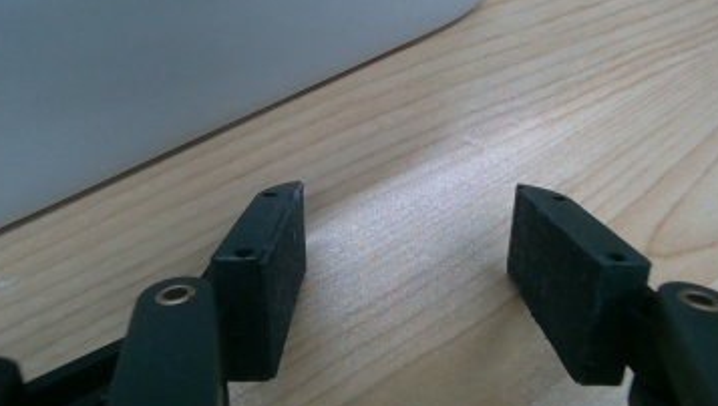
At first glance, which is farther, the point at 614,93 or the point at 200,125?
the point at 614,93

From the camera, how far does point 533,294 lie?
8.9 centimetres

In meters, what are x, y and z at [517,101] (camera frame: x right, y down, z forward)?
(0.050, -0.032, 0.136)

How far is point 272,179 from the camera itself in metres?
0.120

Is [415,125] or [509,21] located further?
[509,21]

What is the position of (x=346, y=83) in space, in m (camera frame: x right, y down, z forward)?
(-0.004, -0.038, 0.138)

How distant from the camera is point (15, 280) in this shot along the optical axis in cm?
10.5

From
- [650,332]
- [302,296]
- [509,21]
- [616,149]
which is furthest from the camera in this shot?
[509,21]

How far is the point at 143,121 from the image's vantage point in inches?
4.18

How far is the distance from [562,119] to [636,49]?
48 mm

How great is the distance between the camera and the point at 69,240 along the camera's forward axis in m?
0.111

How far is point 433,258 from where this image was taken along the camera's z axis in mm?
110

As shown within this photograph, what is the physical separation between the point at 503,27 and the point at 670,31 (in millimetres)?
62

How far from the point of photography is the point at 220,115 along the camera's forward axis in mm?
120

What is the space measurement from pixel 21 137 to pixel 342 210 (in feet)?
0.239

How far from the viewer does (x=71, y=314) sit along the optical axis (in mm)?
102

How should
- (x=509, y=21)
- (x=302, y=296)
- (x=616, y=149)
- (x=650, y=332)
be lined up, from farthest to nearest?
(x=509, y=21) → (x=616, y=149) → (x=302, y=296) → (x=650, y=332)

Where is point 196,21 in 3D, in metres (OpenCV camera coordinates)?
(-0.035, -0.039, 0.092)

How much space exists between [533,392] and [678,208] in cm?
6.9

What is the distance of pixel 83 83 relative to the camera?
0.292 feet

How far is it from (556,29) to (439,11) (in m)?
0.047

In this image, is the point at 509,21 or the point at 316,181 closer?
the point at 316,181
